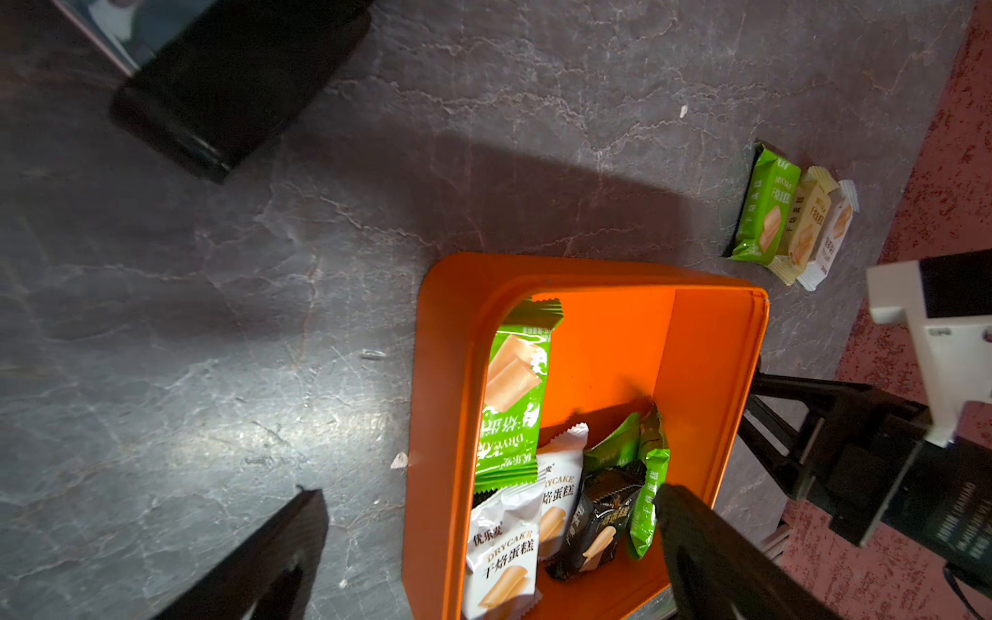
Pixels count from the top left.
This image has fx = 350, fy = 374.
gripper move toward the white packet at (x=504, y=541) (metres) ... 0.01 right, then 0.08 down, then 0.04 forward
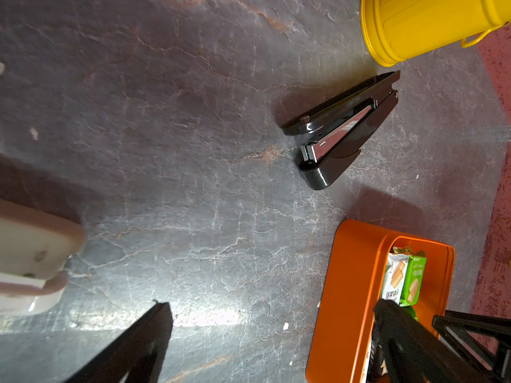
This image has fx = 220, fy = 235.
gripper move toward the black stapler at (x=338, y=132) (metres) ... 0.06 right, then 0.04 up, then 0.14 forward
